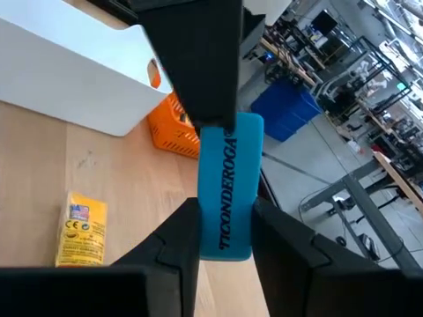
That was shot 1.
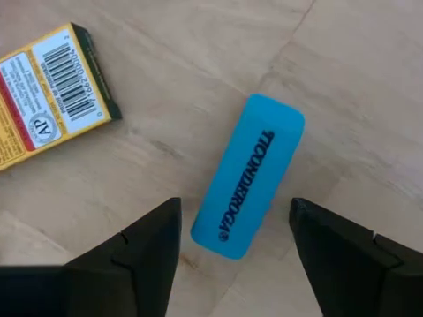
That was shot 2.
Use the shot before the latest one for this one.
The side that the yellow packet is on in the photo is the left.
